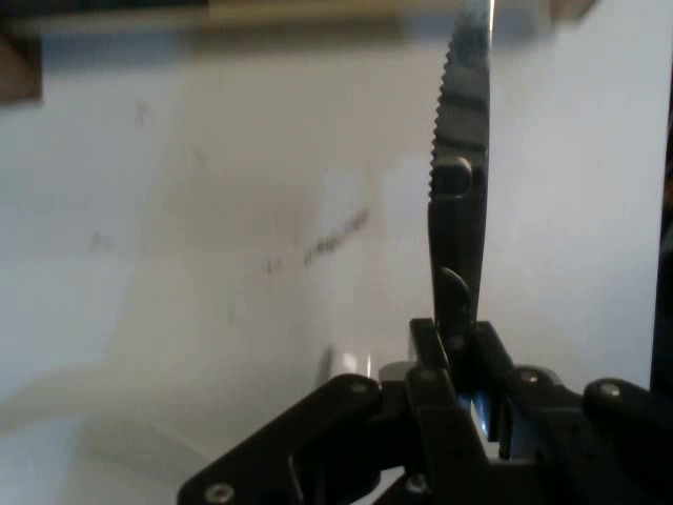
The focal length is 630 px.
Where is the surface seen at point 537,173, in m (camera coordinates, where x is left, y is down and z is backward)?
(-0.118, -0.046, -0.374)

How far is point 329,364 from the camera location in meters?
0.359

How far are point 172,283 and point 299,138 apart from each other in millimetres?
111

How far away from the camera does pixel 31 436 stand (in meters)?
0.344

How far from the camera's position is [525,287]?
36.7 cm

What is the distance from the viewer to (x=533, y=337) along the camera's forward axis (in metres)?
0.364

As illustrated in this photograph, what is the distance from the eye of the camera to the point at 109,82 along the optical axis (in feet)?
1.219

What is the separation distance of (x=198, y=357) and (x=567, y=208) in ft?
0.749

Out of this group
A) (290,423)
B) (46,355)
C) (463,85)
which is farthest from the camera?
(46,355)

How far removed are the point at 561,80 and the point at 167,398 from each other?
0.292 meters

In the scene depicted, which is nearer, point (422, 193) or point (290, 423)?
point (290, 423)

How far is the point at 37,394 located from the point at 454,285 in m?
0.277

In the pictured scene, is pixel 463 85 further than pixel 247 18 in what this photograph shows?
No

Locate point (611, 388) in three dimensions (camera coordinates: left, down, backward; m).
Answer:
(-0.058, 0.029, -0.136)

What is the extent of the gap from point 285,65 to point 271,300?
0.138 meters

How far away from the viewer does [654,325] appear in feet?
1.203

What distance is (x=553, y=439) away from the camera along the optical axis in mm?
108

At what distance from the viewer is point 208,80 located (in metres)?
0.373

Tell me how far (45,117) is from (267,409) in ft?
0.689

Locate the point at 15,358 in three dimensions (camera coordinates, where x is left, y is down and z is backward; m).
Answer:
(0.177, 0.059, -0.354)

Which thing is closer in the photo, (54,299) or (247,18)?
(247,18)

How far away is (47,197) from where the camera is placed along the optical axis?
36.4 centimetres

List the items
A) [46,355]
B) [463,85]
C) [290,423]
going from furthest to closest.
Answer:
[46,355] > [463,85] > [290,423]
